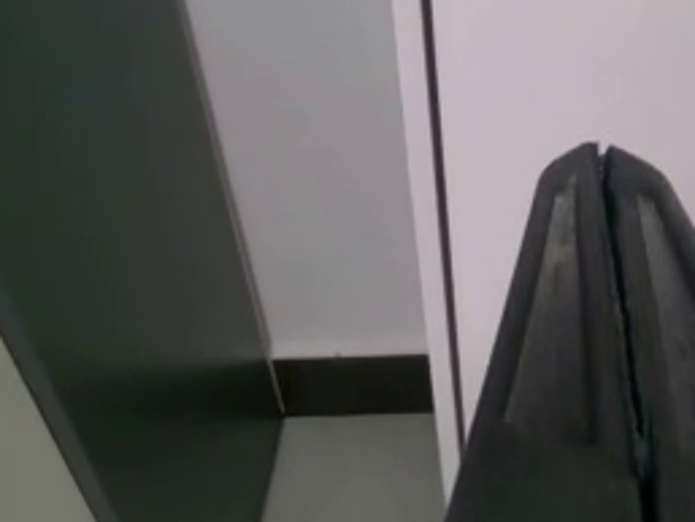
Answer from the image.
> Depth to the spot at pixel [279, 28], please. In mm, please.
The spot at pixel [279, 28] sits about 575 mm away.
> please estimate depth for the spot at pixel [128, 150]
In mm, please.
Somewhere near 493 mm.
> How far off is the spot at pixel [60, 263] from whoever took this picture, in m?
It's 0.428 m away.
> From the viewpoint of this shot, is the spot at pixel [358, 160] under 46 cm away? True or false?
false
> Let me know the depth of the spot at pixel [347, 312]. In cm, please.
About 73.2 cm from the camera.
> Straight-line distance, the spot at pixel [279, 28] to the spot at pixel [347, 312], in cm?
It's about 24.6 cm.
